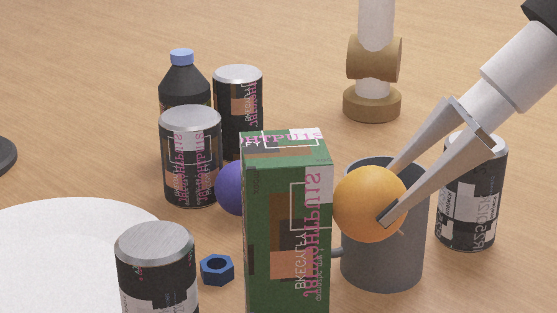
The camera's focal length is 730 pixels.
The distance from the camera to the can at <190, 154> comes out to 84.3cm.
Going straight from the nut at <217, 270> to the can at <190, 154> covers 16.0cm.
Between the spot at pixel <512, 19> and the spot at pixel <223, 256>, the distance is 106.9cm.
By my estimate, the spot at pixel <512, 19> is 157.7cm from the camera.
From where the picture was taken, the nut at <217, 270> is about 74.2cm away.
